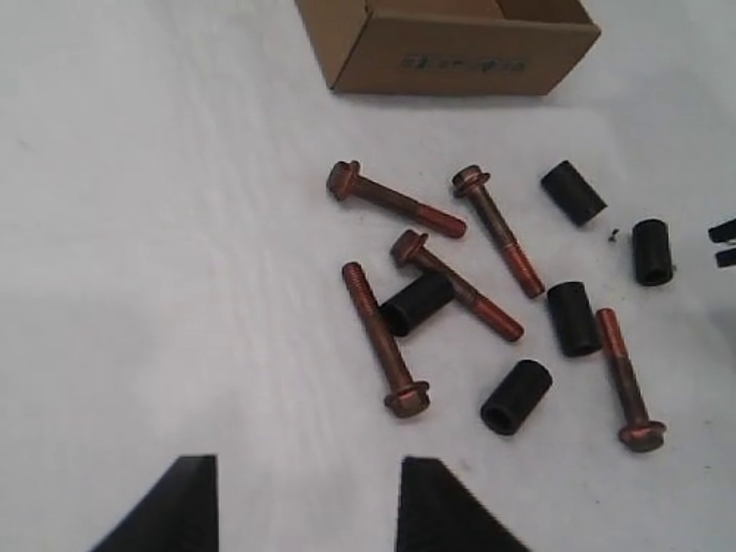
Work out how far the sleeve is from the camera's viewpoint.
0.40 m
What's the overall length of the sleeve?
0.04 m
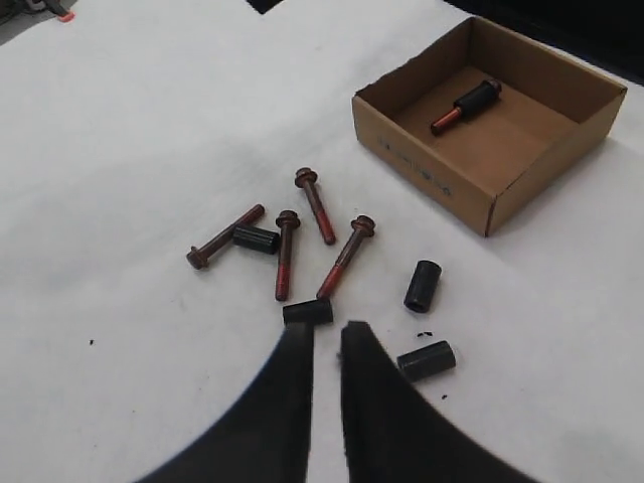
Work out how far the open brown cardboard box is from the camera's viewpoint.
0.38 m
